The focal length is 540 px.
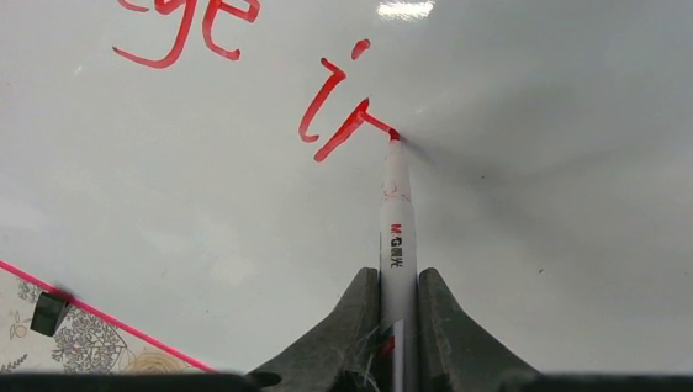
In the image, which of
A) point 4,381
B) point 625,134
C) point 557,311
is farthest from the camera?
point 557,311

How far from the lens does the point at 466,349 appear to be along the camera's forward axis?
0.282 feet

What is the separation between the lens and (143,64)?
0.200 metres

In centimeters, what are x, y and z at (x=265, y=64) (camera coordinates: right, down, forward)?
(-2.6, -4.3, 18.0)

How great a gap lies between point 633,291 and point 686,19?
0.101m

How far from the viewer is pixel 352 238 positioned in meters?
0.214

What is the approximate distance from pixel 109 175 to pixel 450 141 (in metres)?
0.159

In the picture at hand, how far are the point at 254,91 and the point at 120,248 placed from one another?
13.9cm

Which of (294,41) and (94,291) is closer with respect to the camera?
(294,41)

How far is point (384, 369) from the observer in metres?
0.110

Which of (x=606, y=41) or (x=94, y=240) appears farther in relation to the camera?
(x=94, y=240)

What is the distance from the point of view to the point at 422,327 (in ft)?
0.342

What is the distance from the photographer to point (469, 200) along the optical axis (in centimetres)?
18.3

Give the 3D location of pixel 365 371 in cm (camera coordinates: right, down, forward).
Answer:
(0.3, 2.9, 8.7)

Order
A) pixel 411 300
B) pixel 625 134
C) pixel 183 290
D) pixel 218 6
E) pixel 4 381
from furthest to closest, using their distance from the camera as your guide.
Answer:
pixel 183 290, pixel 218 6, pixel 625 134, pixel 411 300, pixel 4 381

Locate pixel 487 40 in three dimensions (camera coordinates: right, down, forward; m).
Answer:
(0.040, -0.044, 0.148)

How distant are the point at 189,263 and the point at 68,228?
2.80 inches

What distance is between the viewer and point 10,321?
0.362 metres

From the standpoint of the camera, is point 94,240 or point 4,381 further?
point 94,240

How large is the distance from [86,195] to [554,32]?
221mm

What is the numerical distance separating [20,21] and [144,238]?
105 mm

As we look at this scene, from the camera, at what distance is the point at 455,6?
146 millimetres

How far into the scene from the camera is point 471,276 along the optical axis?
0.667 ft
